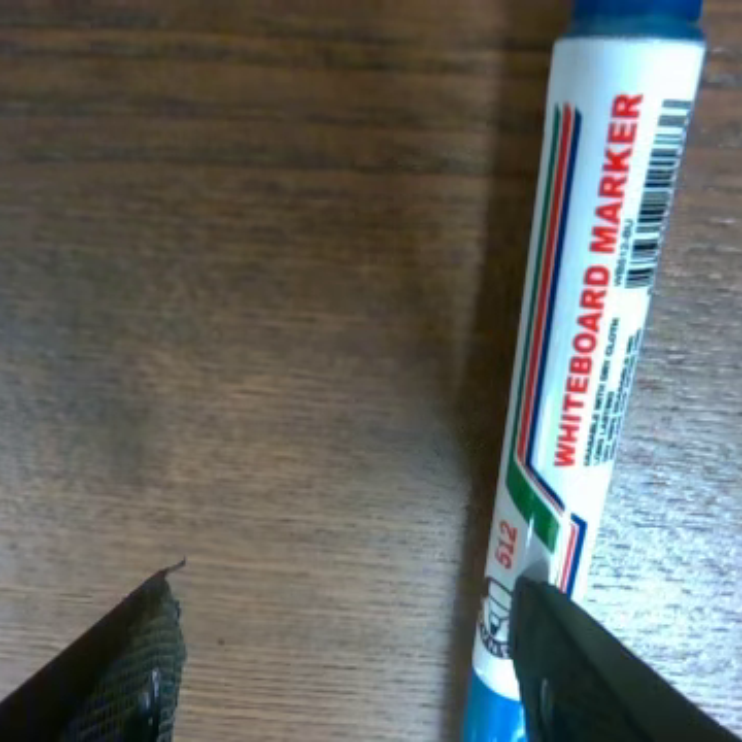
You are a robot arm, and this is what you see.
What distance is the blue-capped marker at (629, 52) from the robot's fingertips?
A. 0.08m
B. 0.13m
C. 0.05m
A. 0.08m
